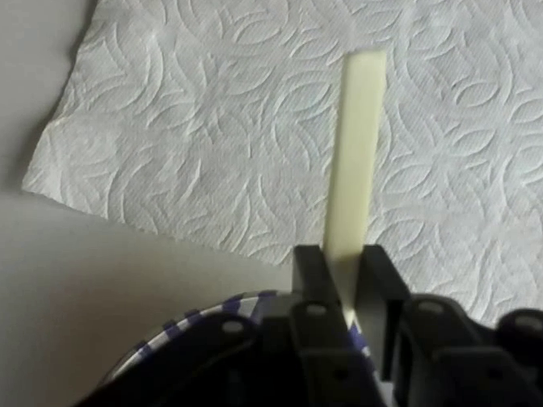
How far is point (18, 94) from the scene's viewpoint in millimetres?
247

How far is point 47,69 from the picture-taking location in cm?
25.3

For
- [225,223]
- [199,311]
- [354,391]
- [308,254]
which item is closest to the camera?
[354,391]

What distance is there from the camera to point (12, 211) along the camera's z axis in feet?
0.758

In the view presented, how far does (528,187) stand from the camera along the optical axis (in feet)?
0.881

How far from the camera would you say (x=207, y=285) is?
23.3 centimetres

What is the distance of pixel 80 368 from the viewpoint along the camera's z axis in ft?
0.707

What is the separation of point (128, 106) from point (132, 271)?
0.236 feet

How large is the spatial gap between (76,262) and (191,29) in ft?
0.380

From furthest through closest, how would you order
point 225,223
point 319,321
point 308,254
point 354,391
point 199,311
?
point 225,223 > point 199,311 > point 308,254 > point 319,321 > point 354,391

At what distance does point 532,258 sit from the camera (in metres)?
0.257

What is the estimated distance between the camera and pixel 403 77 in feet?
0.911

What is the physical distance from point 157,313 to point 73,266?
3.8 cm

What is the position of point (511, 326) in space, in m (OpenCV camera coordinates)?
(0.048, 0.025, 0.122)

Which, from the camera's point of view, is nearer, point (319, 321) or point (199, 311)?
point (319, 321)

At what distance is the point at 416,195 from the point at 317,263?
115mm

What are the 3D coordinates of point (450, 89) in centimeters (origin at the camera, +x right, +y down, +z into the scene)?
(8.2, -5.2, 28.0)

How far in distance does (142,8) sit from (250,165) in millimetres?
88

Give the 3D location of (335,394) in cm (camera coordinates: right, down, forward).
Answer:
(1.0, 3.0, 9.4)

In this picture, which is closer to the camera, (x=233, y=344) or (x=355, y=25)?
(x=233, y=344)

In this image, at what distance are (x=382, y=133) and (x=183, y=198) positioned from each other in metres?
0.093

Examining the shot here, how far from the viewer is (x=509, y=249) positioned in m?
0.257

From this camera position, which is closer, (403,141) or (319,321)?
(319,321)
